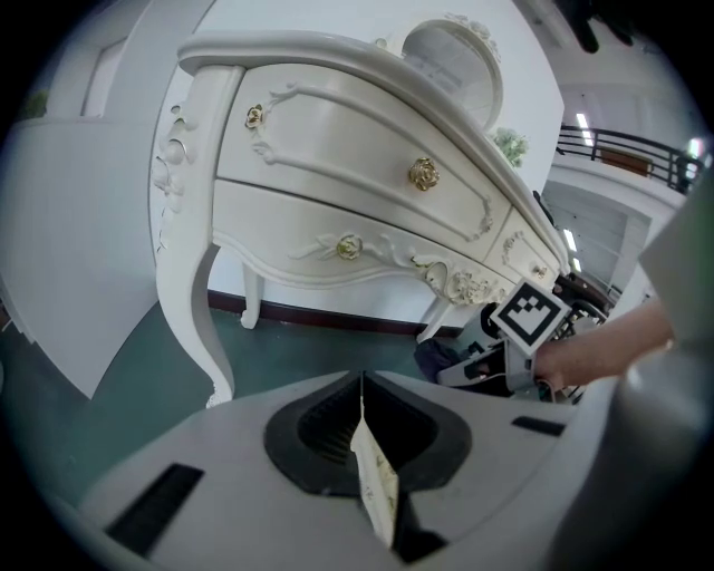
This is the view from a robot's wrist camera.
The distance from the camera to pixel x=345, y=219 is 6.2 in.
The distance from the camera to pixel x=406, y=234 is 7.6 in.
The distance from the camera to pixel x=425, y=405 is 2.5 in.
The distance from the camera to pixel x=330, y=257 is 6.9 in.
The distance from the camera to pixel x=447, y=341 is 43.3 in.
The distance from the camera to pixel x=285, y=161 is 4.5 in.
